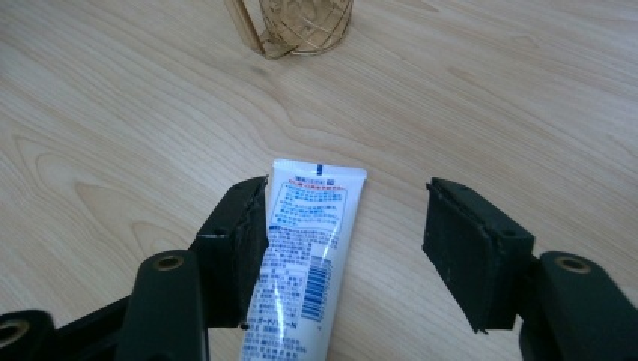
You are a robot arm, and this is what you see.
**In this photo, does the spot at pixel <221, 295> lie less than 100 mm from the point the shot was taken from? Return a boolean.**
true

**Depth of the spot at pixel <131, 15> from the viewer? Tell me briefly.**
292 mm.

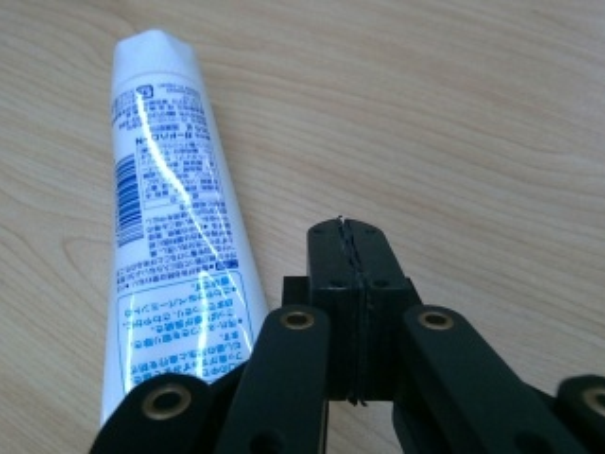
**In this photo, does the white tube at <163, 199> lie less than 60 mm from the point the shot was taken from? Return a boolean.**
false

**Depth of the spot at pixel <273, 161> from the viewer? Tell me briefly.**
180 mm.

